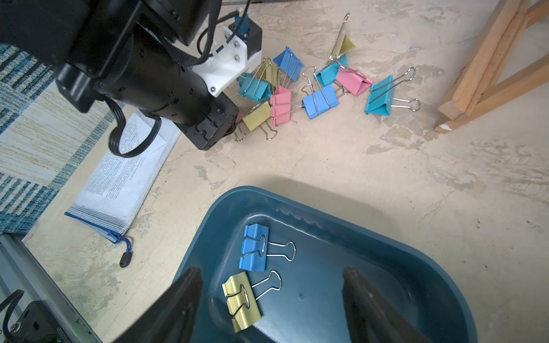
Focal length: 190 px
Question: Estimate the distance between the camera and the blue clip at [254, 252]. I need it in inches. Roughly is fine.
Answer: approx. 9 inches

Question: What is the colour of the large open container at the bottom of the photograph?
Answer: Dark teal blue

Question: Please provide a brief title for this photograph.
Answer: Robot Sorting Binder Clips

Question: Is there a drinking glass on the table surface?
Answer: No, there is no drinking glass on the table surface.

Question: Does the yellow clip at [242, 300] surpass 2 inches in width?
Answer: no

